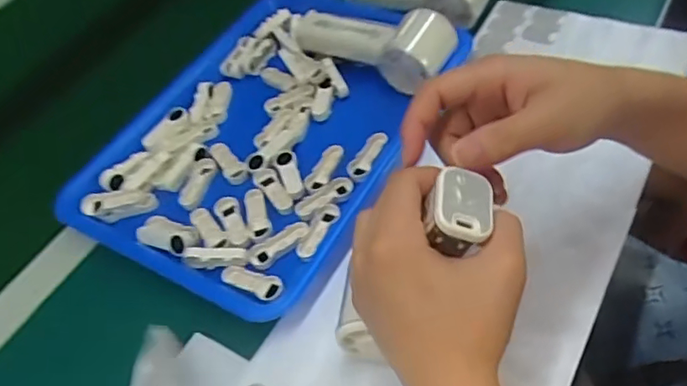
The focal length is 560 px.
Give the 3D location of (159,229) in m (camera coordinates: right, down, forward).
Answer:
(-0.147, 0.030, 0.468)

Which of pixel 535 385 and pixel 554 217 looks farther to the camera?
pixel 554 217

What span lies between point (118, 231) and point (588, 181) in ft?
1.254

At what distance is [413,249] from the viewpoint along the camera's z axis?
0.848 ft

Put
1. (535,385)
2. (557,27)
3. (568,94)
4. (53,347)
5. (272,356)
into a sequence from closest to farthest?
1. (568,94)
2. (535,385)
3. (272,356)
4. (53,347)
5. (557,27)

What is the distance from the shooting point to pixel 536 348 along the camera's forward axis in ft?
1.163

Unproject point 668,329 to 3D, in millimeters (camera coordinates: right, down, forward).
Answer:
(313, 131, 502)

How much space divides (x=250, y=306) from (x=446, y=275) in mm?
190

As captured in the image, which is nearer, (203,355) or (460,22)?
(203,355)

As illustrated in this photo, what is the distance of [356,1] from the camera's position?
0.576 metres

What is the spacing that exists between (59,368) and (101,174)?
0.539ft

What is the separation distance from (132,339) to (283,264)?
16.2 centimetres

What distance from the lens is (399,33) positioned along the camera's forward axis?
0.508 metres

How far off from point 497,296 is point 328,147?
0.269 m

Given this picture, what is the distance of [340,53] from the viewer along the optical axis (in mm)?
543

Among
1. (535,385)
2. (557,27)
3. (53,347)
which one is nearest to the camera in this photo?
(535,385)

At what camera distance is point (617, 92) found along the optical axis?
0.981 ft

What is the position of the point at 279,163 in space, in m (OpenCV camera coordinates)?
(-0.054, -0.025, 0.489)

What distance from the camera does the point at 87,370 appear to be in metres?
0.483

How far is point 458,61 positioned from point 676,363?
0.342 metres

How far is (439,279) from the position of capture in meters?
0.252

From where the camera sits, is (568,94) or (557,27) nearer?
(568,94)

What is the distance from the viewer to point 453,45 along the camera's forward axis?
0.512 metres
